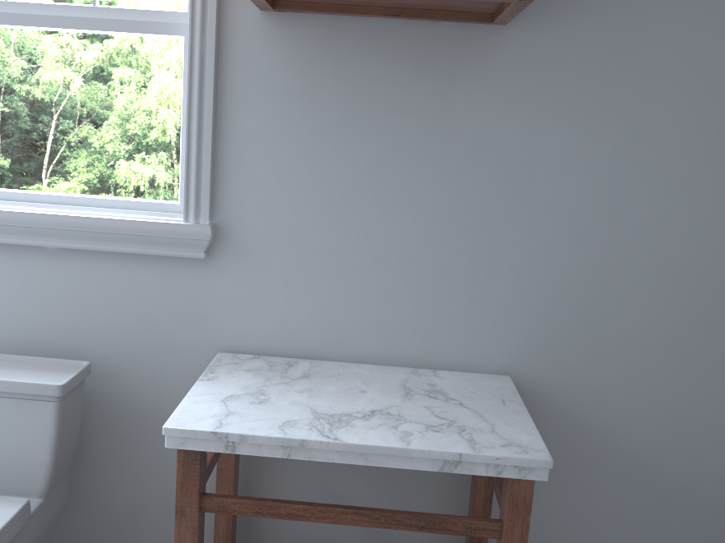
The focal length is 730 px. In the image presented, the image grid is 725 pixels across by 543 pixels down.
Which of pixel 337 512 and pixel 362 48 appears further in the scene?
pixel 362 48

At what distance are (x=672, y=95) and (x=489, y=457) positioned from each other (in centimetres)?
108

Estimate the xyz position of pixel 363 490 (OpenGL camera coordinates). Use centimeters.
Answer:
(0, -64, -216)

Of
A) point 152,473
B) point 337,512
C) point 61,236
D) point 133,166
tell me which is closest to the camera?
point 337,512

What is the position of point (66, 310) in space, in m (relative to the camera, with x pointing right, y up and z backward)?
(-0.85, -0.11, -2.08)

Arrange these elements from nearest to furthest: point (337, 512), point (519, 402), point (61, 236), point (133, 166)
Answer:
1. point (337, 512)
2. point (519, 402)
3. point (61, 236)
4. point (133, 166)

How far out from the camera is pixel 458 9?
1.82 metres

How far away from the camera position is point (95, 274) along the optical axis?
2057mm

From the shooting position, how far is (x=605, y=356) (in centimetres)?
206

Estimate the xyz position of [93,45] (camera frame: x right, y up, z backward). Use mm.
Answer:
(-5005, 4203, -13328)

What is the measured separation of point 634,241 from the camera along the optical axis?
1997mm

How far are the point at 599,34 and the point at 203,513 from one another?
154 cm

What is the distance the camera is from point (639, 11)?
6.19 feet

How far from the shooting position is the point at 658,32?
1895 mm

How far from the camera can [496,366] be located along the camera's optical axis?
208 cm

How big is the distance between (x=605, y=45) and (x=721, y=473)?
1.24m

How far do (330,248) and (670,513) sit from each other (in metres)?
1.24

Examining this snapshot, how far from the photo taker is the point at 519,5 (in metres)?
1.61

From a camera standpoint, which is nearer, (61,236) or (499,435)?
(499,435)

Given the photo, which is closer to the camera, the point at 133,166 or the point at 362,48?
the point at 362,48

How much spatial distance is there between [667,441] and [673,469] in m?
0.09

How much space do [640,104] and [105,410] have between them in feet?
5.66

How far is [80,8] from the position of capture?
1.99 meters
